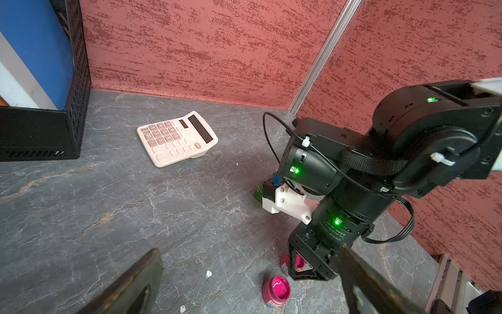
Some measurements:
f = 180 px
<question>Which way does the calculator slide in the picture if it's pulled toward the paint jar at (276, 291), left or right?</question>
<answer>right</answer>
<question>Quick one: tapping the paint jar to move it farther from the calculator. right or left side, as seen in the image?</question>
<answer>left</answer>
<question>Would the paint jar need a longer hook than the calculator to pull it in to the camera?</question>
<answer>no</answer>
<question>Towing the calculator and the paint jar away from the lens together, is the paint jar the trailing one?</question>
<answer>yes</answer>
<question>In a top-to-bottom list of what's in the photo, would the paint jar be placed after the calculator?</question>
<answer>yes</answer>
